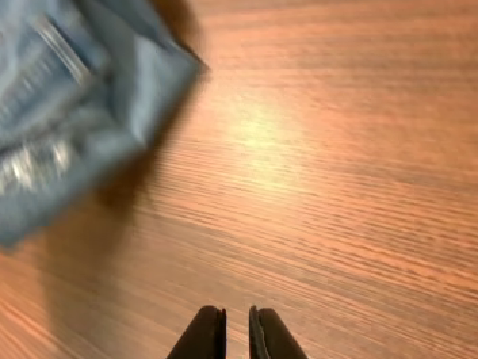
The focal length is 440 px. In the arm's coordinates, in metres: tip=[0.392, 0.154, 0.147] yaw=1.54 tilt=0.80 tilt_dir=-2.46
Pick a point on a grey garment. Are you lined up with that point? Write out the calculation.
Grey garment: pixel (41, 49)
Where the gripper would land if lowered straight down: (409, 271)
Error right in the image ~ -0.231 m
Error up in the image ~ 0.148 m
Image right, in the arm's axes = (cos(yaw), sin(yaw)) = (cos(1.54), sin(1.54)) = (0.031, 1.000)
Image up, in the arm's axes = (-sin(yaw), cos(yaw)) = (-1.000, 0.031)
Move = error right * image right + error up * image up = -0.231 * (0.031, 1.000) + 0.148 * (-1.000, 0.031) = (-0.155, -0.226) m
Goal = tip + move = (0.392, 0.154) + (-0.155, -0.226) = (0.237, -0.072) m
Length of the move = sqrt((-0.155)**2 + (-0.226)**2) = 0.274 m
Lined up (within 0.02 m)? 0.274 >= 0.02, so no
